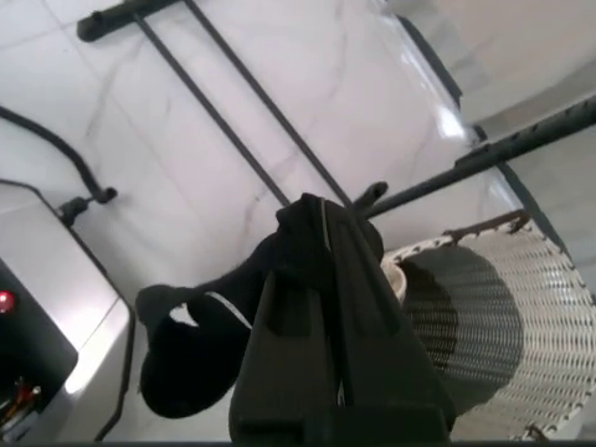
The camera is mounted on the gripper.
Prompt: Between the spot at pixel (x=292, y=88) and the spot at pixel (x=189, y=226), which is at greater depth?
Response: the spot at pixel (x=292, y=88)

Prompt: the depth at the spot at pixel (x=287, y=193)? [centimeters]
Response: 101.7 centimeters

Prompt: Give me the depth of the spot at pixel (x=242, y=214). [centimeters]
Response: 95.9 centimeters

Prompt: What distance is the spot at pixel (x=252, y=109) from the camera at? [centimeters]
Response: 102.5 centimeters

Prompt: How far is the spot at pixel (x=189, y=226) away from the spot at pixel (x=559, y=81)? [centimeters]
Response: 100.4 centimeters

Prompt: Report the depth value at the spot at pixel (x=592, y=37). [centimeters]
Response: 98.9 centimeters

